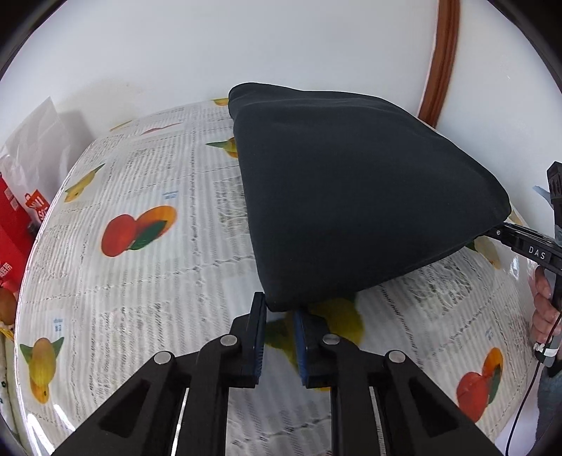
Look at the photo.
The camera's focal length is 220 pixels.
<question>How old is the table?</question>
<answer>Can't tell from the photo.</answer>
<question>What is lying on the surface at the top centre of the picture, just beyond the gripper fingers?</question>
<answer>A dark folded cloth.</answer>
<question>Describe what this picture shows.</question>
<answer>A dark, folded piece of fabric lies on a table with a fruit-print surface, with black gripper fingers in front and a hand holding another black device at the right.</answer>
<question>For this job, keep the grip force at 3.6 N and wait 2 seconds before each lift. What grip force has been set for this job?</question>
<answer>The grip force is set to 3.6 N.</answer>
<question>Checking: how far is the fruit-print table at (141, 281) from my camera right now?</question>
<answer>Approximately 5.4 inches.</answer>
